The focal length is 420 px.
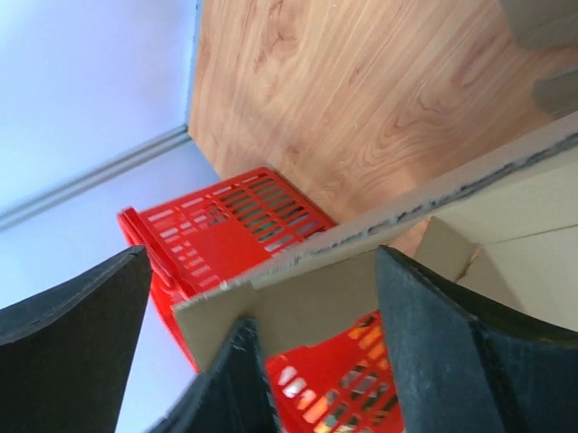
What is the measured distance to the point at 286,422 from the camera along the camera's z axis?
1.324ft

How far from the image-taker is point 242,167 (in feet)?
2.499

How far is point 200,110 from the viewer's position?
77.6 centimetres

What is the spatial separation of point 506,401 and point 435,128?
0.349 metres

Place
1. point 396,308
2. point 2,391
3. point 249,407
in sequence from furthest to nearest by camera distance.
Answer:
point 249,407 > point 396,308 > point 2,391

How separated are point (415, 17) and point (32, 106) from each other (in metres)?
0.541

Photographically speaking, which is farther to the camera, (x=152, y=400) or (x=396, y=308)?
(x=152, y=400)

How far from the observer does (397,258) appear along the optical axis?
0.430 feet

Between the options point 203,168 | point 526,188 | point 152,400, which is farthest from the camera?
point 203,168

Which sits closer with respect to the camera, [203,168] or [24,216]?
[24,216]

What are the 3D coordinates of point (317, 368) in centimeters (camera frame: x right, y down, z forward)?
(2.9, 16.0, 45.0)

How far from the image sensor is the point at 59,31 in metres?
0.517

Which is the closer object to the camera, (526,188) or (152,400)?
(526,188)

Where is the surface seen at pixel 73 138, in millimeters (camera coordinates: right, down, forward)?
(-379, -138, 715)

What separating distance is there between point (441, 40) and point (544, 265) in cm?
20.3

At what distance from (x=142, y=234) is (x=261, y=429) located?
1.108 ft

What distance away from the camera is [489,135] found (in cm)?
35.0

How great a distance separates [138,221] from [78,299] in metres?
0.477

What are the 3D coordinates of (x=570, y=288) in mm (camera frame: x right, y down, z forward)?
(229, 59, 357)

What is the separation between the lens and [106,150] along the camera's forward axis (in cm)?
81.7

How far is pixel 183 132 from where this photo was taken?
3.042 feet

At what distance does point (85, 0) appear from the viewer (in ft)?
1.647

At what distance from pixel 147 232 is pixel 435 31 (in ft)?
1.298
